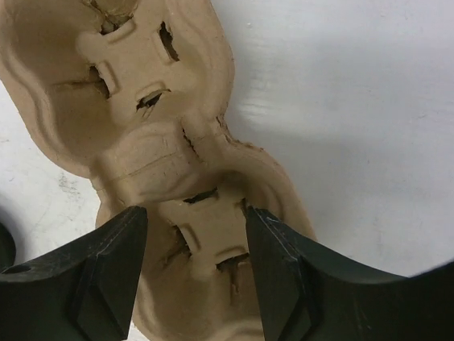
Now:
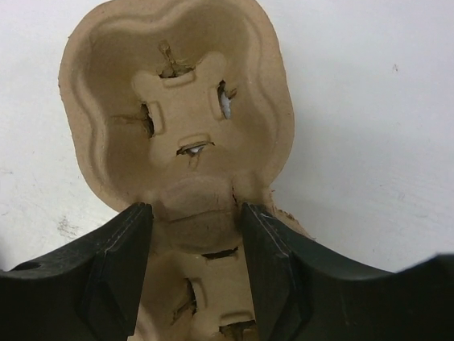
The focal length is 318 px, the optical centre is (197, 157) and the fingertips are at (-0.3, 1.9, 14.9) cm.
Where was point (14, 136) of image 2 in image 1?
[2, 105]
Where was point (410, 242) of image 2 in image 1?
[407, 147]
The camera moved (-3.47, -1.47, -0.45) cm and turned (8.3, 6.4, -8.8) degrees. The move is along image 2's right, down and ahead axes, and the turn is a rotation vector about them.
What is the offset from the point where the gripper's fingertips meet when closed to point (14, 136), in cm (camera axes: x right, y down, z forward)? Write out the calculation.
Match in image 1: (2, 105)
Lens distortion: small
Without the rotation = (2, 105) rotated by (-8.3, -6.4, 8.8) degrees = (-38, 116)
Shift in x = -38 - 14 = -52 px
Pixels from centre = -38 - 197 = -235 px
Depth = (focal length * move right - pixels from centre * move ahead) / shift = (318 * (-3.47) - (-235) * (-0.45)) / (-52) = (-1103.46 - 105.75) / (-52) = -1209.21 / (-52) = 23.3 cm
Right of the camera = (x - centre x) * depth / focal length = (14 - 197) * 23.3 / 318 = -13.4 cm
Down from the camera = (y - centre y) * depth / focal length = (136 - 157) * 23.3 / 318 = -1.5 cm
Offset = (right, down, depth) - fingertips = (-13.4, -1.5, 23.3) - (-0.3, 1.9, 14.9) = (-13.1, -3.4, 8.4) cm
If I closed now, would that point be between the fingertips? no
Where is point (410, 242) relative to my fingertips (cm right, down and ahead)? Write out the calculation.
Match in image 1: (407, 147)
Lens distortion: small
Without the rotation = (407, 147) rotated by (-8.3, -6.4, 8.8) degrees = (357, 220)
Shift in x = 357 - 410 = -53 px
Pixels from centre = 357 - 197 = 160 px
Depth = (focal length * move right - pixels from centre * move ahead) / shift = (318 * (-3.47) - 160 * (-0.45)) / (-53) = (-1103.46 - (-72)) / (-53) = -1031.46 / (-53) = 19.5 cm
Right of the camera ≈ 13.3 cm
Down from the camera ≈ 5.2 cm
Offset = (right, down, depth) - fingertips = (13.3, 5.2, 19.5) - (-0.3, 1.9, 14.9) = (13.6, 3.3, 4.6) cm
If I closed now, would that point be between the fingertips? no
